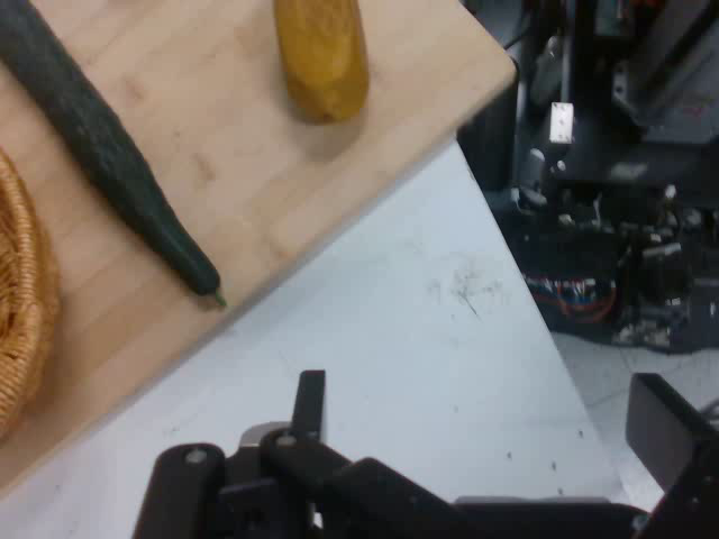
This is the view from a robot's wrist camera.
Q1. What's the distance from my viewpoint to the wicker basket, in centimeters? Reply in plain English. Answer "null" if you can't see it.
A1. 34.4 cm or so.

Q2. Has the surface at (671, 191) got more than 200 cm of space between it and the camera? Write 1 for yes and 0 for no.
A2. 0

Q3. What's the distance to the brown potato from the camera position, in centimeters? Reply in plain English. Answer "null" if you can't see it.
A3. Approximately 37.7 cm.

Q4. Find a wooden cutting board and give the pixel. Answer "null" if you can't see it.
A4. (215, 101)

Q5. What is the distance between the long dark green cucumber @ (107, 152) and the surface at (44, 63), measured point to point, in centimeters? Reply in plain English. Answer "null" if you can't see it.
A5. 7.2 cm

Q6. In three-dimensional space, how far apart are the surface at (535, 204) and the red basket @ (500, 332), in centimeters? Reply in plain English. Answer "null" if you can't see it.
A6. null

Q7. Kindly provide the distance between the surface at (285, 179) and the surface at (16, 165). Use centimeters. Reply in plain English.
A7. It comes to 17.6 cm.

